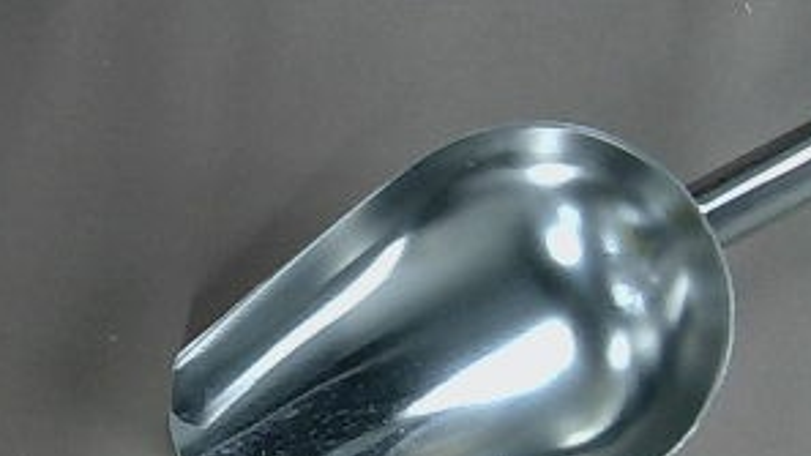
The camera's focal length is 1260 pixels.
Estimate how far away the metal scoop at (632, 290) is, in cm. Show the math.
Physical size ~ 8.4 cm
Endpoints: (578, 126), (683, 442)
Size in the image = sqrt((683 - 578)**2 + (442 - 126)**2) = 333 px
Distance from the camera = focal length * physical size / size in the image = 1260 * 8.4 / 333 = 31.8 cm
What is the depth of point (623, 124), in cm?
35.9
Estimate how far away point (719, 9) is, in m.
0.361
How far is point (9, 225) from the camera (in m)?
0.356
